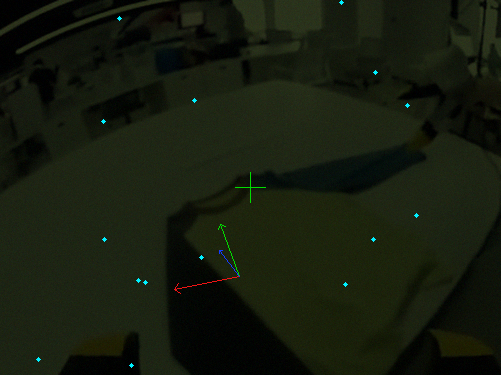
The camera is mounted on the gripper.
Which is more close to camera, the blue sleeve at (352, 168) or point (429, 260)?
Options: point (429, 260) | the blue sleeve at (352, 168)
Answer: point (429, 260)
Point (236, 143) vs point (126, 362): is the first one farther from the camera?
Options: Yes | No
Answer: Yes
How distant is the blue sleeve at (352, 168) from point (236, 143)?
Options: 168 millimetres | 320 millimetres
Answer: 320 millimetres
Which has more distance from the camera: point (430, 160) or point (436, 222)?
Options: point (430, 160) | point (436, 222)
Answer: point (430, 160)
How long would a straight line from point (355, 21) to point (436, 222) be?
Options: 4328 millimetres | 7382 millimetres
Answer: 4328 millimetres
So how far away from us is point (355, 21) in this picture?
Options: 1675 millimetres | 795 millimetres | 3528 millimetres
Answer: 3528 millimetres
